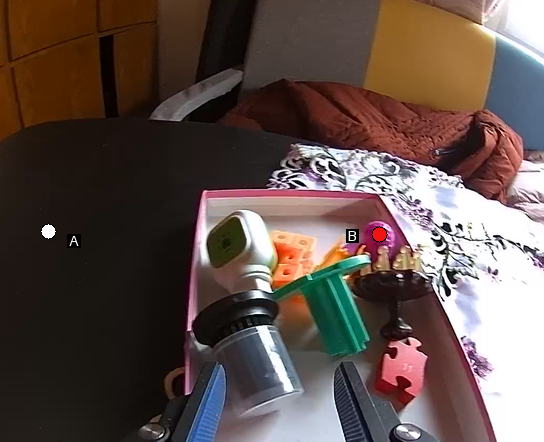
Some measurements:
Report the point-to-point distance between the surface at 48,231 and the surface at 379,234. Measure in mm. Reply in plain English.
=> About 343 millimetres apart.
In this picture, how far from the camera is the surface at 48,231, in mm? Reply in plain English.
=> Its depth is about 305 millimetres.
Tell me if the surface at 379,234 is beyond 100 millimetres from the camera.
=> yes
